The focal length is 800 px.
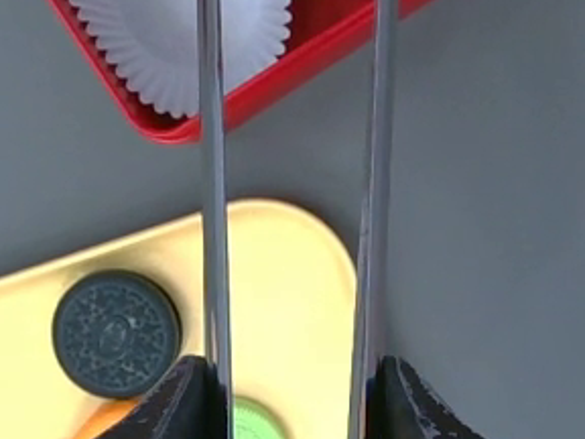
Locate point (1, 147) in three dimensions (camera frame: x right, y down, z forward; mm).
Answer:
(-104, -26, 290)

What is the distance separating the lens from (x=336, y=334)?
0.29m

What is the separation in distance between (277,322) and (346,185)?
0.180 feet

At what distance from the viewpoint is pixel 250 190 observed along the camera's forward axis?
0.29 meters

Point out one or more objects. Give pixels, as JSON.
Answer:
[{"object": "red box", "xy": [338, 5]}]

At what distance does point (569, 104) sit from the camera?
275 mm

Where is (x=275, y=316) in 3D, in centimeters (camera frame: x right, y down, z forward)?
(-0.6, 3.5, 28.7)

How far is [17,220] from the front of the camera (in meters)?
0.29

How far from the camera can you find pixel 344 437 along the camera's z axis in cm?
29.1

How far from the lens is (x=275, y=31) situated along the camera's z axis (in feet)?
0.82

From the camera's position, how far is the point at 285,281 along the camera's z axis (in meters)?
0.29

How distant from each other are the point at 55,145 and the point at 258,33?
88 millimetres

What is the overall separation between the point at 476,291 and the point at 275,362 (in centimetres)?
7.7

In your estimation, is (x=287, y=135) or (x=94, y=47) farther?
(x=287, y=135)

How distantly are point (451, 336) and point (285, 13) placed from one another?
12.7cm

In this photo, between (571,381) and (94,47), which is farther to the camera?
(571,381)

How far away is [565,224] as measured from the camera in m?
0.28
